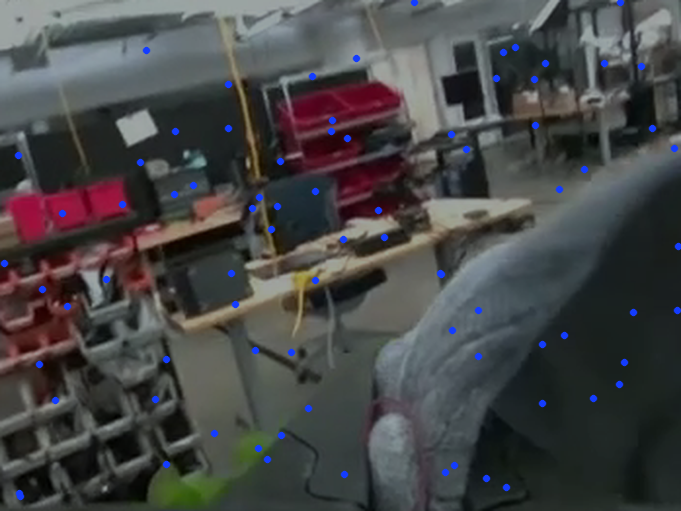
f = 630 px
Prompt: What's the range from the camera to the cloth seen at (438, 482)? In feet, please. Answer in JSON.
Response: {"value_ft": 0.2}

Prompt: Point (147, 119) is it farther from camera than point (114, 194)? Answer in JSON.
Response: {"value": true}

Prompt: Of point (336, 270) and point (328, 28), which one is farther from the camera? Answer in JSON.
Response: {"value": "point (328, 28)"}

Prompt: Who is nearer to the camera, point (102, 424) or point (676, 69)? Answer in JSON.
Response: {"value": "point (102, 424)"}

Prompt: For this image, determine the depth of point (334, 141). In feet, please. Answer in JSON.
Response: {"value_ft": 16.8}

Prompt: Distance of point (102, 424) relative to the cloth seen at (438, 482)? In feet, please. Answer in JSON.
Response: {"value_ft": 8.9}

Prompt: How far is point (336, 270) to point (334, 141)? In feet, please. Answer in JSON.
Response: {"value_ft": 8.0}

